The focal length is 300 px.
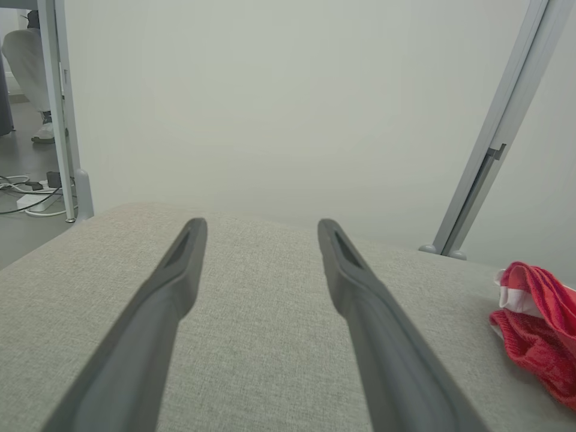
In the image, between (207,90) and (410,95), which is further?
(207,90)

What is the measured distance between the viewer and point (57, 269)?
11.54 inches

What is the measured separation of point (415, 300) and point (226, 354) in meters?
0.206

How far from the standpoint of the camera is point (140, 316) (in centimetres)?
6.5

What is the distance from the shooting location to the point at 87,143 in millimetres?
785

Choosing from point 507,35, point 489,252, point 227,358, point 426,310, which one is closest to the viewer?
point 227,358

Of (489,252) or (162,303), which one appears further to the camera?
(489,252)

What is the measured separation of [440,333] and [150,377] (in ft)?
0.949

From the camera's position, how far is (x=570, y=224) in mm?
668

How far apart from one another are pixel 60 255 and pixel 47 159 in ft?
5.100

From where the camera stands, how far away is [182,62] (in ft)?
2.136

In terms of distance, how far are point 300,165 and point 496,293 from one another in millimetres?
462

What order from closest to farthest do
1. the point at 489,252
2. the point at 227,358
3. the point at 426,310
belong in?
the point at 227,358
the point at 426,310
the point at 489,252

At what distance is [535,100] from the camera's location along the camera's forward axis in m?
0.579

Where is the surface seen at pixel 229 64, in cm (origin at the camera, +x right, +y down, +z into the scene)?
(-13.0, -33.6, 63.8)

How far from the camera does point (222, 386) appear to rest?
0.682ft

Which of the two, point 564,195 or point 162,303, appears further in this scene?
point 564,195

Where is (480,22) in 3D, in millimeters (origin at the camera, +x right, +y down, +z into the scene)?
(355, -357, 539)

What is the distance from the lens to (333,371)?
0.755ft

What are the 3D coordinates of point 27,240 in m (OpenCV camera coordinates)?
(-0.902, 0.088, 0.954)

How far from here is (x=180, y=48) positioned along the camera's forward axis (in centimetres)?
63.7

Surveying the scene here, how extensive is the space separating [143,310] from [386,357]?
54mm

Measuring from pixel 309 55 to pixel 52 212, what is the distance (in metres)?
1.158
